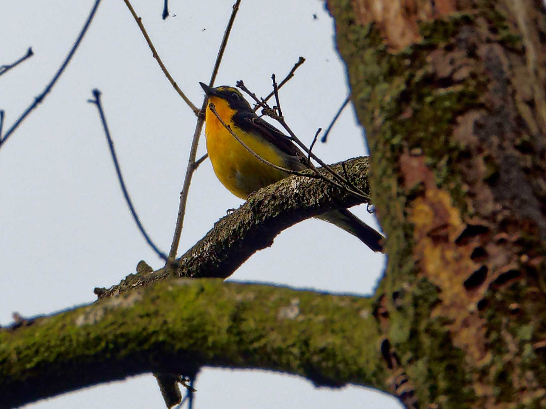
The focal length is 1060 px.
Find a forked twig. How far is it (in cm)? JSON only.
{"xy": [150, 43], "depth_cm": 60.8}
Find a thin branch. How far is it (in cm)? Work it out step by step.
Location: (121, 175)
Endpoints: (93, 90), (165, 261)
Size in pixels = sqrt((165 - 93)**2 + (261 - 90)**2) = 186 px
Physical size ~ 8.5 cm
Depth = focal length * physical size / size in pixels = 1060 * 8.5 / 186 = 48.4 cm
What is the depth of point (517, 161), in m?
0.395
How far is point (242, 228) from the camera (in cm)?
67.6
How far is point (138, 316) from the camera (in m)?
0.430
